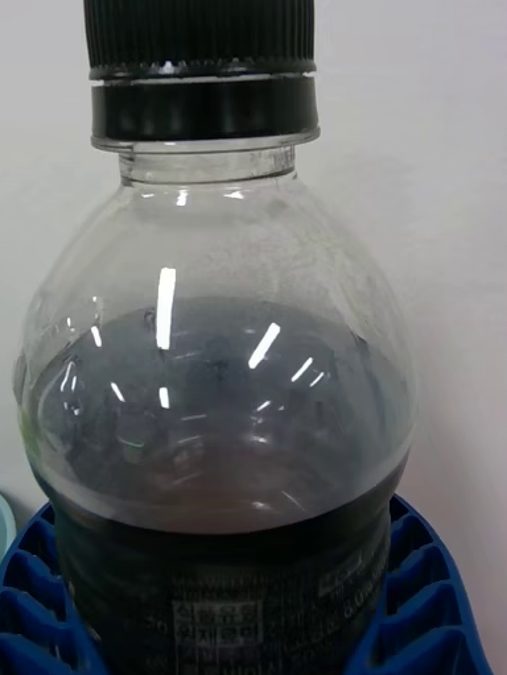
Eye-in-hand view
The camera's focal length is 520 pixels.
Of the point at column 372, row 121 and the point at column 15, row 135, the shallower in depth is the point at column 372, row 121.
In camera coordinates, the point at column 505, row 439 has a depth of 21.3 cm.
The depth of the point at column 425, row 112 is 17.7 cm.
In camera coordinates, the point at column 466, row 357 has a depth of 20.2 cm.
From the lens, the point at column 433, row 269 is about 19.4 cm away.
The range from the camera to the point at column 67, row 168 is 21.4 cm.
